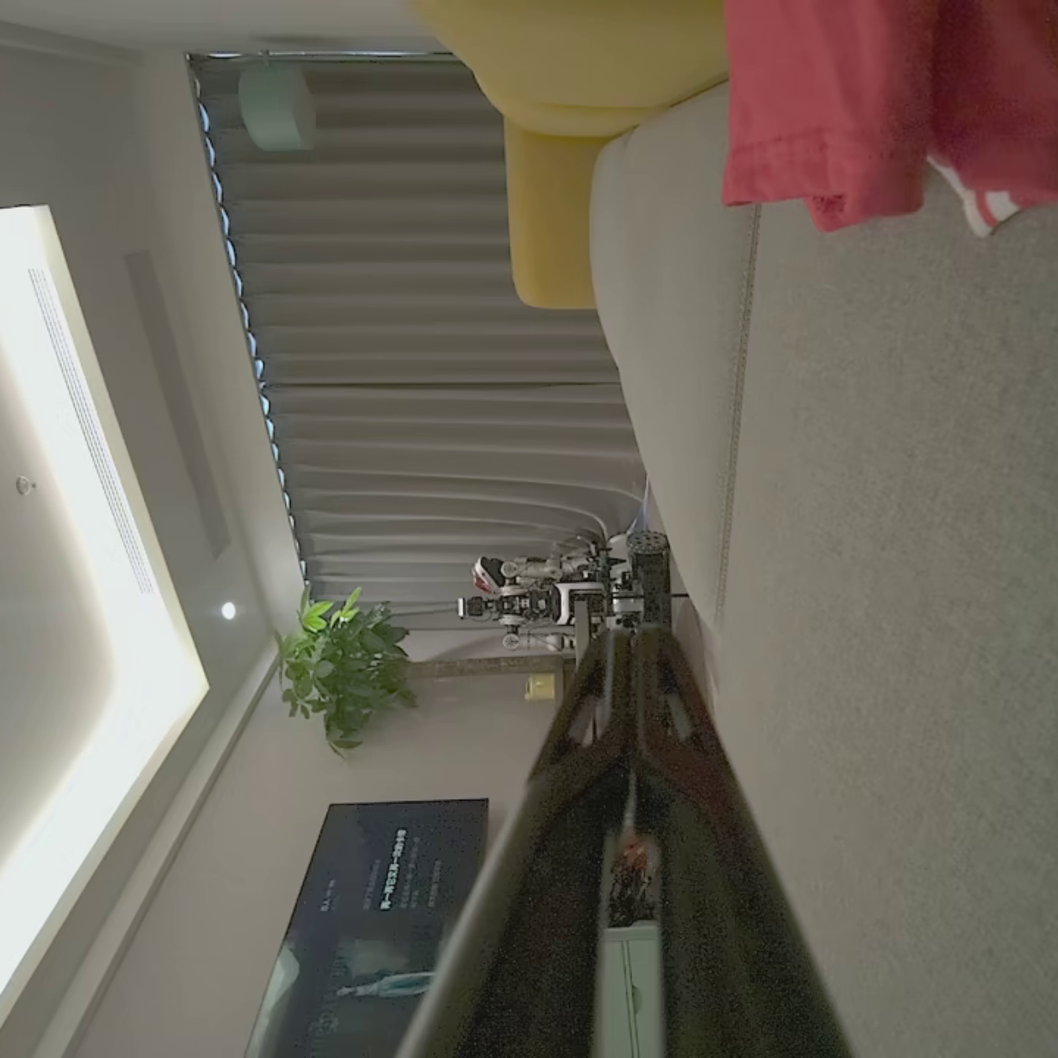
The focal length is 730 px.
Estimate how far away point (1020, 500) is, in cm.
18.0
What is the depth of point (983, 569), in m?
0.195
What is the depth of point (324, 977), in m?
2.678
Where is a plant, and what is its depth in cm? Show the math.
Location: (351, 669)
Edge pixels: (286, 706), (396, 626)
Apparent span = sqrt((396 - 286)^2 + (706 - 626)^2) = 136 px
Actual span ≈ 68.4 cm
Distance from the camera = focal length * actual span / apparent span = 730 * 68.4 / 136 = 367.1 cm
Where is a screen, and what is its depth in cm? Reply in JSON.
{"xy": [372, 910], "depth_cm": 289.7}
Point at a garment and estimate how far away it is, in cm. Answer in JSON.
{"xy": [895, 102], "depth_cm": 14.9}
